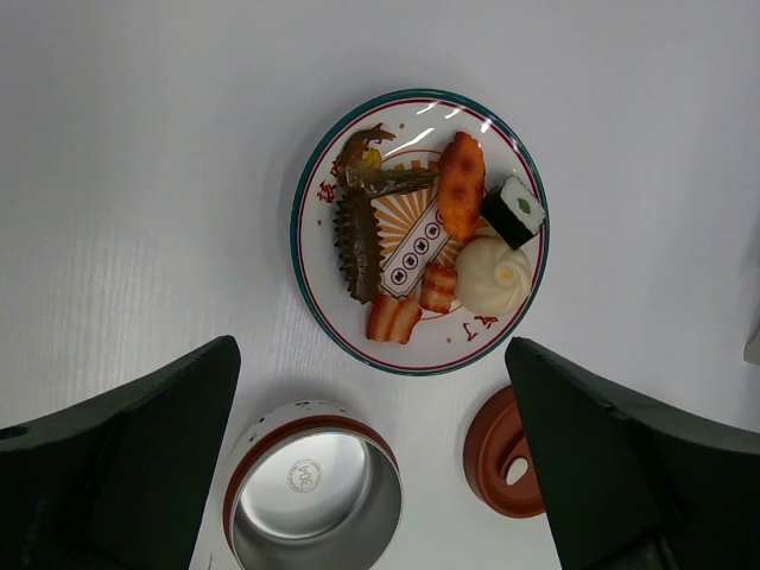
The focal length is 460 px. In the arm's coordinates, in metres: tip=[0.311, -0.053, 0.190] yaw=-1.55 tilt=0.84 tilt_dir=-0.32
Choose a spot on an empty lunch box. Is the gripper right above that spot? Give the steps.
Empty lunch box: pixel (311, 493)
Where the gripper would land: (286, 295)
Error right in the image ≈ 0.015 m
Error up in the image ≈ -0.143 m
Image right, in the arm's axes = (cos(yaw), sin(yaw)) = (cos(-1.55), sin(-1.55)) = (0.021, -1.000)
Image up, in the arm's axes = (-sin(yaw), cos(yaw)) = (1.000, 0.021)
Move = error right × image right + error up × image up = 0.015 × (0.021, -1.000) + (-0.143) × (1.000, 0.021) = (-0.143, -0.018) m
Target = tip + move = (0.311, -0.053) + (-0.143, -0.018) = (0.168, -0.071) m
Length of the move = √((-0.143)² + (-0.018)²) = 0.144 m
Lined up (within 0.02 m)? 0.144 ≥ 0.02, so no
